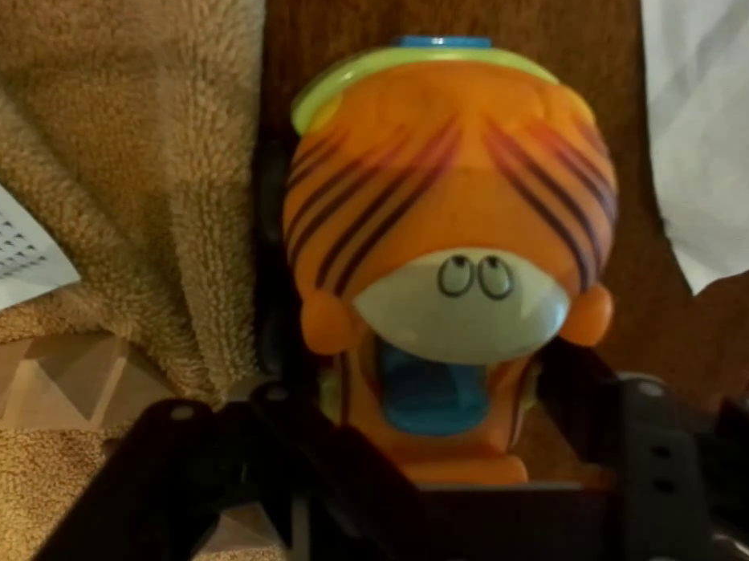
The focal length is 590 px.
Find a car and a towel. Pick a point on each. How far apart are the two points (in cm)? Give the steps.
Car: pixel (449, 217), depth ≈ 11.3 cm
Towel: pixel (203, 103), depth ≈ 12.9 cm
Gap across the image ≈ 5.7 cm
Depth gap = 12.9 - 11.3 = 1.6 cm
Distance = sqrt(gap across the image^2 + depth gap^2) = sqrt(5.7^2 + 1.6^2) = 5.9 cm
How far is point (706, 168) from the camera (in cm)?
17.5
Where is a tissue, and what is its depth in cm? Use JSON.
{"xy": [742, 120], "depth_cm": 16.9}
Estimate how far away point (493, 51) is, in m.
0.128
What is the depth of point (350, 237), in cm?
11.9
